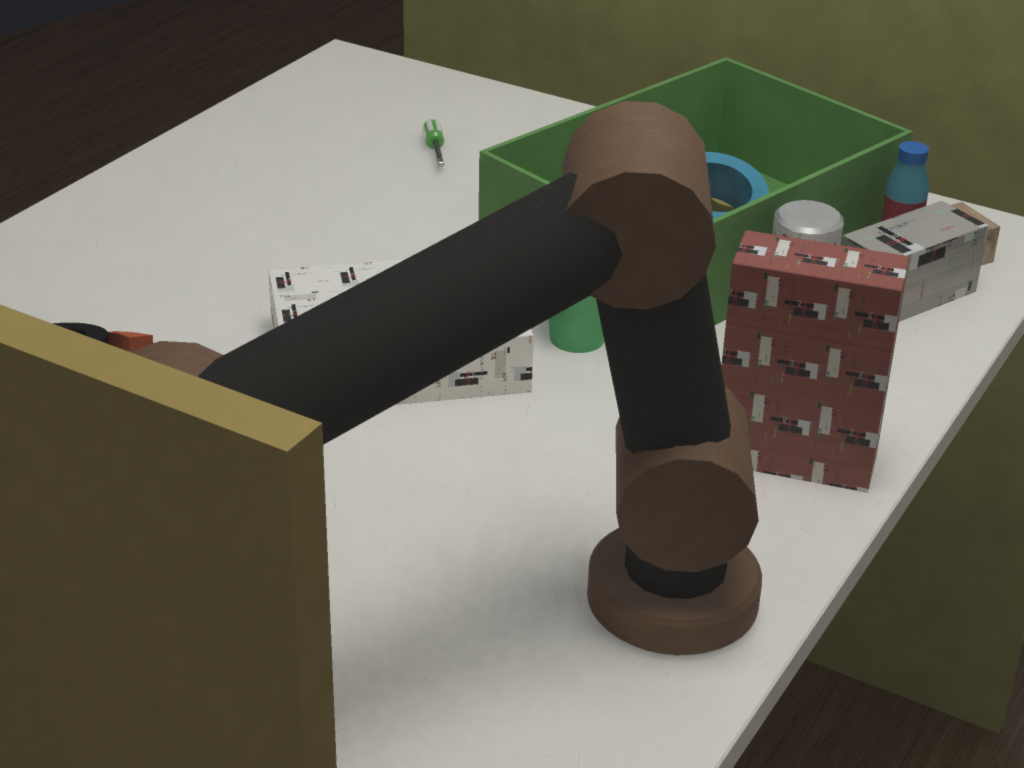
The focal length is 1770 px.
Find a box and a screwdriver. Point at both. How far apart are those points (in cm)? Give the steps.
Box: at (812, 354), depth ≈ 146.9 cm
Screwdriver: at (434, 138), depth ≈ 206.3 cm
Difference across the image ≈ 42.8 cm
Depth difference = 206.3 - 146.9 = 59.4 cm
Distance = √(difference across the image² + depth difference²) = √(42.8² + 59.4²) = 73.2 cm
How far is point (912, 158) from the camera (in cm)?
179.4
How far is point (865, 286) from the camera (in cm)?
142.3
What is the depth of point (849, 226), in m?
1.854
